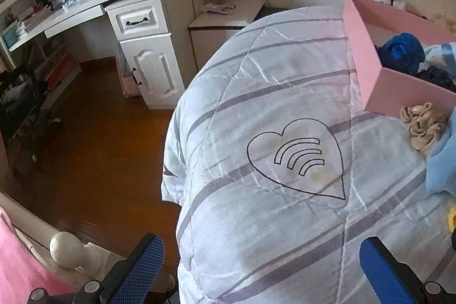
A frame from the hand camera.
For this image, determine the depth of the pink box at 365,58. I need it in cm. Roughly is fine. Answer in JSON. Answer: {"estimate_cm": 19}
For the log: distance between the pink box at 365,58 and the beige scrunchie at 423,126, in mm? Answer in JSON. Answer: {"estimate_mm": 90}
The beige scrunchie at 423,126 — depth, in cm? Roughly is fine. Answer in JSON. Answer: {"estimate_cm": 15}
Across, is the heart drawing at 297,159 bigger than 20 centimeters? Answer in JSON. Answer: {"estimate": false}
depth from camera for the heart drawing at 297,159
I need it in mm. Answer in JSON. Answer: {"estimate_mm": 162}
